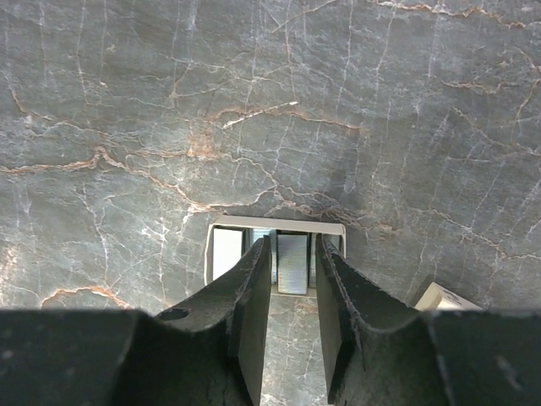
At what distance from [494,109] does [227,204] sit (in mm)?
116

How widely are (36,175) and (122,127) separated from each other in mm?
48

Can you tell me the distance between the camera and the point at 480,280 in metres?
0.15

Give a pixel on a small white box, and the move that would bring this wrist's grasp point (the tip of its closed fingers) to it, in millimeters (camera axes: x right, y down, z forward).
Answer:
(220, 255), offset (-31, 5, 13)

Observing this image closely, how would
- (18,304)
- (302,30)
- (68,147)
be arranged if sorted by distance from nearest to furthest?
1. (302,30)
2. (68,147)
3. (18,304)

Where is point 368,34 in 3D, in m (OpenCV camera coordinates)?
(0.038, -0.066, 0.139)

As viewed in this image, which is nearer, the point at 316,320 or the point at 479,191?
the point at 479,191

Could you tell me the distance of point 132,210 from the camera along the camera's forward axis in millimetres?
170

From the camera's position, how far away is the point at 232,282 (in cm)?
9.8

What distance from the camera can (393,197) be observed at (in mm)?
152

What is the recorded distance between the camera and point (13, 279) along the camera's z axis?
0.19m

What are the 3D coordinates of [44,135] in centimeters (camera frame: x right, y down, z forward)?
(-9.9, -3.0, 16.8)

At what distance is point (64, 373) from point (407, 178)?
141mm

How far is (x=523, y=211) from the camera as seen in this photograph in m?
0.14

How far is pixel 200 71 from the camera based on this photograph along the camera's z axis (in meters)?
0.15

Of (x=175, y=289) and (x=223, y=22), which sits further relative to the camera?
(x=175, y=289)

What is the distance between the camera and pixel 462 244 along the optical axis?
15.2 centimetres

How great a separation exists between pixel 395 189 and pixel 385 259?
0.103ft
